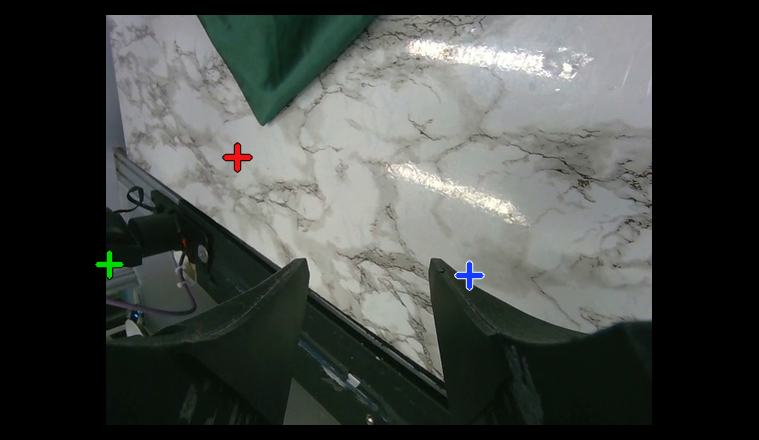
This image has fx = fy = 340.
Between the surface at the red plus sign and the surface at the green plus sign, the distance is 25.1 centimetres.
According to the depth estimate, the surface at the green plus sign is 45.6 centimetres from the camera.
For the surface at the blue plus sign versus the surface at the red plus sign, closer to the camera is the surface at the blue plus sign.
